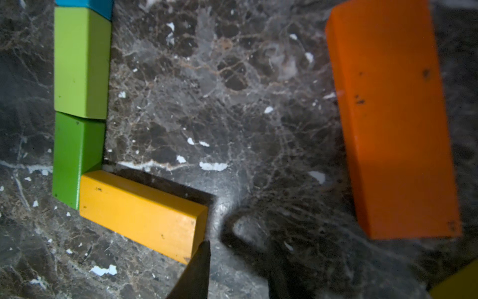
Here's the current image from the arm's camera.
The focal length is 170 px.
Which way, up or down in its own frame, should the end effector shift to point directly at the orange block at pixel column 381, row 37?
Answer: up
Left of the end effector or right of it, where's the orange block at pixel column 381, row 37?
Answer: right
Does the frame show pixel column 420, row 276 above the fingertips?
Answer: no
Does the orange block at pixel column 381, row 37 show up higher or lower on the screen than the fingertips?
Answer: higher
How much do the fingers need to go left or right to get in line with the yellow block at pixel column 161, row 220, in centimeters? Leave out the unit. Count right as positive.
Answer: -4.4
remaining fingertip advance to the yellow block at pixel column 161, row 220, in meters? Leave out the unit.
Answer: 0.008
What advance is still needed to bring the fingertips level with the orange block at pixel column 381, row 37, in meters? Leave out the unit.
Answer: 0.010
